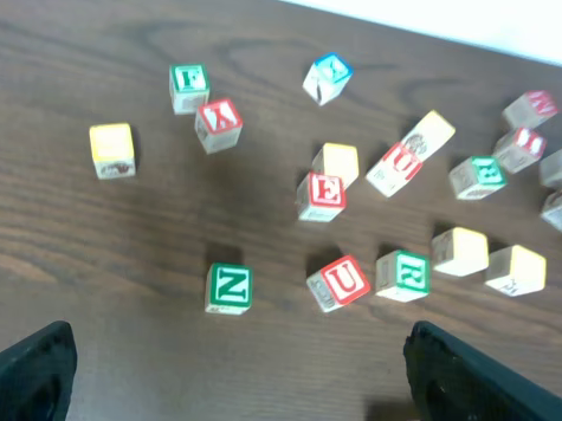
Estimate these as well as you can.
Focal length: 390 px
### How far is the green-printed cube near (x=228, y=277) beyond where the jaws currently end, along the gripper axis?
148 mm

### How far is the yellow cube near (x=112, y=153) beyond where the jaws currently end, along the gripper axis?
206 mm

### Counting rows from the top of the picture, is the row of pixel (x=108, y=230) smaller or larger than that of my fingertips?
smaller

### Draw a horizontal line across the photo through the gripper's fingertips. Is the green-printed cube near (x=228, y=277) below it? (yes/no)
no

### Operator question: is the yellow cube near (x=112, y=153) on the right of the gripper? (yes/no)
no

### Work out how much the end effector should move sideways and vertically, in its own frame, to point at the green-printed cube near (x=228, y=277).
left by 6 mm; down by 88 mm

